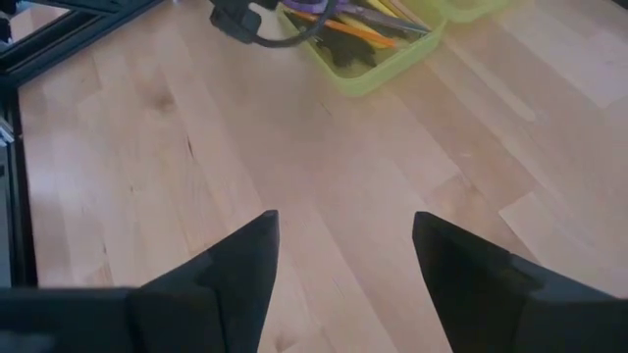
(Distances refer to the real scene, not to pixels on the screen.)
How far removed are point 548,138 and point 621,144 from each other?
0.058m

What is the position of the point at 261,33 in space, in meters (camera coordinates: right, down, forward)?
(-0.070, -0.193, 0.434)

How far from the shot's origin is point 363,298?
0.287m

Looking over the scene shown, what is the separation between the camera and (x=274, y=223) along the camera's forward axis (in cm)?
10.6

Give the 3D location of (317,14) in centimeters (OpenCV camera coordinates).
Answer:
(0.6, -21.0, 41.4)

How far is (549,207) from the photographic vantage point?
28.1cm

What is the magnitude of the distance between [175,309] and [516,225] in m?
0.310

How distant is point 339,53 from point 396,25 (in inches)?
3.02

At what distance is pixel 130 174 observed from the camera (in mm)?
396

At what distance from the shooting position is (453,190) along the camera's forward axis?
30.4 cm

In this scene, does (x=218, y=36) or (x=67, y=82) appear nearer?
(x=218, y=36)

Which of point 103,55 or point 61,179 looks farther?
point 103,55

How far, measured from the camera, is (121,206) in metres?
0.381

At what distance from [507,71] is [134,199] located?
0.446 metres

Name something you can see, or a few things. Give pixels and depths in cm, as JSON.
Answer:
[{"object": "box", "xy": [373, 49], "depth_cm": 38.1}]

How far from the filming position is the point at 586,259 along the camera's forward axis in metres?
0.261

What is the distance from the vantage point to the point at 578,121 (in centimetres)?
30.2

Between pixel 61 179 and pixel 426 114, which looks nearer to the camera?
pixel 426 114
